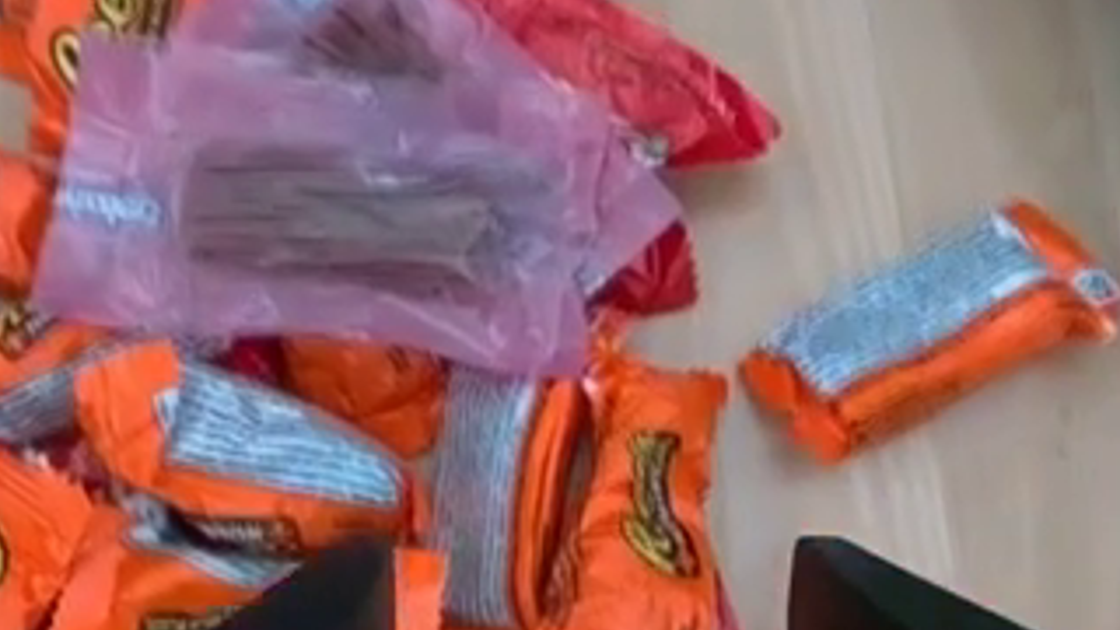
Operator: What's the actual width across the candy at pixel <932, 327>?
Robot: It measures about 3.1cm.
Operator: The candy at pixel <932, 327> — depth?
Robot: Close to 22.9cm.
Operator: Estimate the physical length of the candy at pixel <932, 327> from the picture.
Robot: Roughly 7.4cm.
